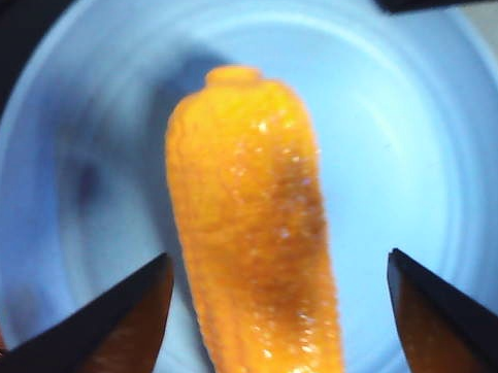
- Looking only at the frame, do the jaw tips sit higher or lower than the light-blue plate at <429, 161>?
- The jaw tips are lower in the frame.
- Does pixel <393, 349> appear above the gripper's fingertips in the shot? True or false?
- False.
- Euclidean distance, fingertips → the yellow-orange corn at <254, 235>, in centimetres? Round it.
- It measures 3 cm.
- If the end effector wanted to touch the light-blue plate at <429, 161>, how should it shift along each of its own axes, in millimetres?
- Move 85 mm to the right, 30 mm down and 150 mm forward.
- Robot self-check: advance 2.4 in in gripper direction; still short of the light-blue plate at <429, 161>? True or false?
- true
